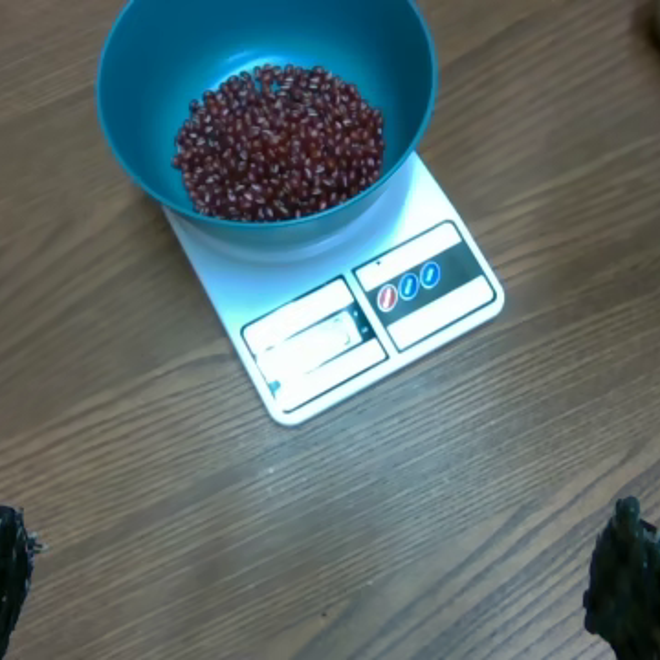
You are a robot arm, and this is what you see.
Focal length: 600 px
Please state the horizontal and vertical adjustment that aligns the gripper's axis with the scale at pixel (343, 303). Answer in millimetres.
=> right by 14 millimetres, down by 65 millimetres
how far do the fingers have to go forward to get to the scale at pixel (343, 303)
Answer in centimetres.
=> 24.5 centimetres
